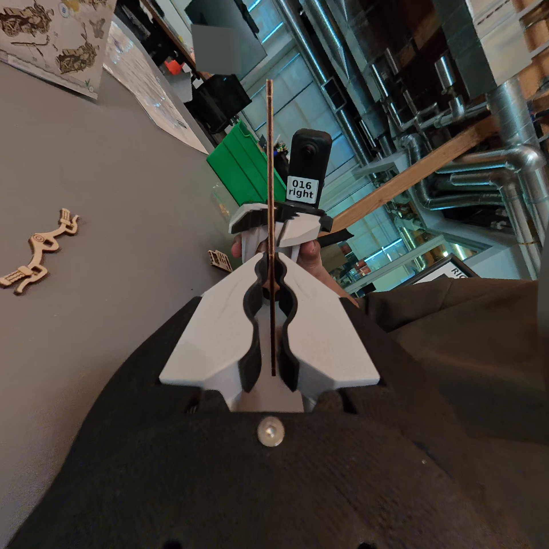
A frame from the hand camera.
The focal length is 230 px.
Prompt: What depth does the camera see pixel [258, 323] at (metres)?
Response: 0.273m

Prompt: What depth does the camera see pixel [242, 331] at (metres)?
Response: 0.079m

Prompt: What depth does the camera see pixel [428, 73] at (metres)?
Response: 3.113m

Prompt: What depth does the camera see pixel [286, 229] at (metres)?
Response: 0.168m

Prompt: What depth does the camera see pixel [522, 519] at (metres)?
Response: 0.167m

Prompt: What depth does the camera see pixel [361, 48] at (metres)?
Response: 3.519m

